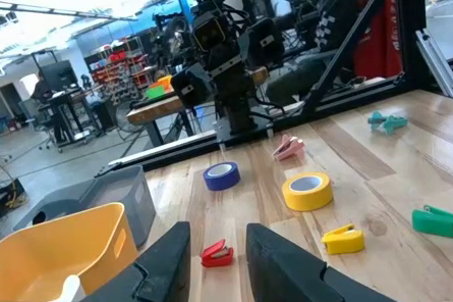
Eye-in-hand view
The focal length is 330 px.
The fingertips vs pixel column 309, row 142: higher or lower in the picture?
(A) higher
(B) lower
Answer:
B
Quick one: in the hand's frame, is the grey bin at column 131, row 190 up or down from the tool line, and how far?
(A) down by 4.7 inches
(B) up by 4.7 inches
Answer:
A
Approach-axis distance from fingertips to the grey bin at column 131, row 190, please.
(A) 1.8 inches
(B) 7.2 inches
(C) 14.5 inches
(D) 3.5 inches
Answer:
C
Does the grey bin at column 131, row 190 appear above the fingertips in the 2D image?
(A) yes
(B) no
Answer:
A
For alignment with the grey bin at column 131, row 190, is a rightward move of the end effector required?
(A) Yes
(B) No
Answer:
B
